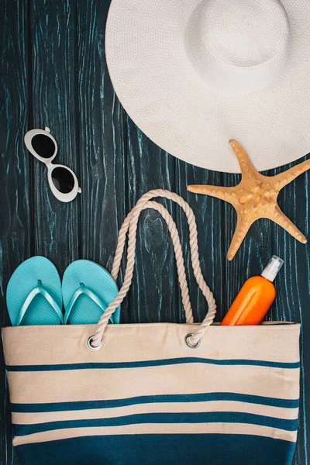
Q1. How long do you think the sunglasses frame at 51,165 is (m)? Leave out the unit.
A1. 0.14

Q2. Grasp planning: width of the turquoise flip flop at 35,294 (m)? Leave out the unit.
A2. 0.10

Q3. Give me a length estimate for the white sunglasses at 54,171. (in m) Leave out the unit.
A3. 0.14

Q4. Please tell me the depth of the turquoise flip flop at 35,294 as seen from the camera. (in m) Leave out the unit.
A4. 1.20

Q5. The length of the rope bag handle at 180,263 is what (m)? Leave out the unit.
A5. 0.28

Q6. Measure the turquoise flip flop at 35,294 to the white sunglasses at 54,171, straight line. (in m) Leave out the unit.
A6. 0.22

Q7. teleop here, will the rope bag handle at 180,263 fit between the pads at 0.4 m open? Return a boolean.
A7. true

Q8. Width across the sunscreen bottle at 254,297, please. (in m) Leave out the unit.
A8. 0.06

